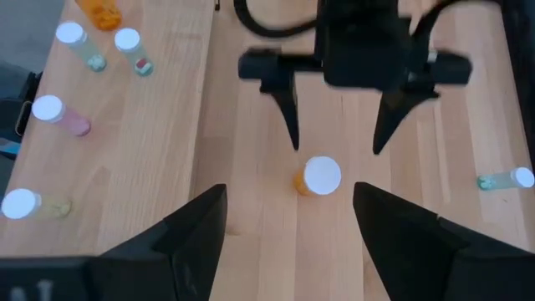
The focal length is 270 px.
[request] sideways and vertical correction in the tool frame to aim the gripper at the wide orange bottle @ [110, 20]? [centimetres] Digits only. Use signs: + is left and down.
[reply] +21.8, -8.9
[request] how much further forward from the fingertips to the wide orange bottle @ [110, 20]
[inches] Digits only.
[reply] 11.5
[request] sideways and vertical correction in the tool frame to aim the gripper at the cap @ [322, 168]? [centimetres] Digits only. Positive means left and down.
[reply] -5.2, +7.8
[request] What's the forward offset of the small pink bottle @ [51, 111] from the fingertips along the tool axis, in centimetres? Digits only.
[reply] 16.2
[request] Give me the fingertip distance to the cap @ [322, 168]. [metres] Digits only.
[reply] 0.215
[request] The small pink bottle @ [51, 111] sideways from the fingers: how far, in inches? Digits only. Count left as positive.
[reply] +8.8
